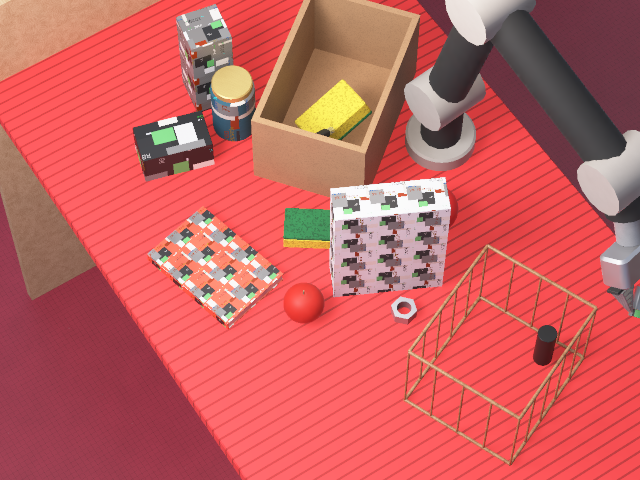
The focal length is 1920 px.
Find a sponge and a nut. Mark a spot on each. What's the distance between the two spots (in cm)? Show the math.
Sponge: at (335, 112), depth ≈ 330.6 cm
Nut: at (406, 304), depth ≈ 319.7 cm
Offset across the image ≈ 34.7 cm
Depth offset = 330.6 − 319.7 = 10.9 cm
Straight-line distance = √(offset across the image² + depth offset²) = √(34.7² + 10.9²) = 36.4 cm
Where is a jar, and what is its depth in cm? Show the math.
Location: (232, 103)
Edges: (211, 104), (254, 101)
Apparent size = √((254 − 211)² + (104 − 101)²) = 43 px
True size ≈ 7.4 cm
Depth = focal length × true size / apparent size = 1920 × 7.4 / 43 = 330.4 cm
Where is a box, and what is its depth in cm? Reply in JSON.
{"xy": [202, 51], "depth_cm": 325.4}
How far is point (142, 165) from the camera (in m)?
3.30
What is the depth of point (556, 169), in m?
3.35
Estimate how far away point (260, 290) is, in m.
3.20
